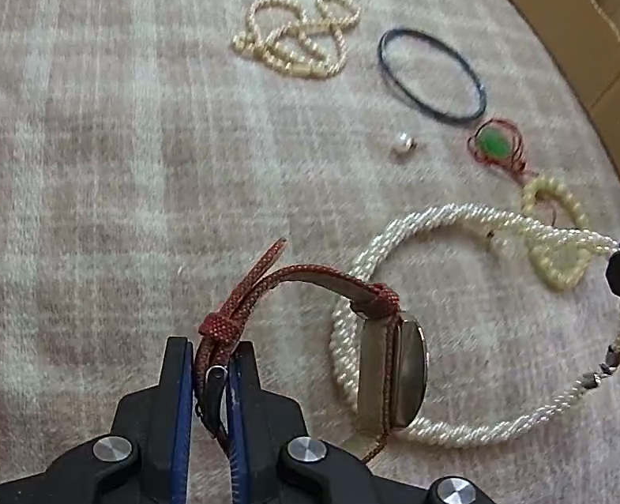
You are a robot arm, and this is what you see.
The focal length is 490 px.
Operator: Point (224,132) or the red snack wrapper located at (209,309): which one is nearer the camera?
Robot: I'd need a view that shows the red snack wrapper, and this one doesn't.
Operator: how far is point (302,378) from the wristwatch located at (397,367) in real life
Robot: approx 6.0 centimetres
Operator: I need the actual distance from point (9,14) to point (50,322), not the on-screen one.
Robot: Around 15.6 centimetres.
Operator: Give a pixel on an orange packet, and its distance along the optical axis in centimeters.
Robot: I can't find the orange packet in this picture.
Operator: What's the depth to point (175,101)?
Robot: 19.5 centimetres or so.
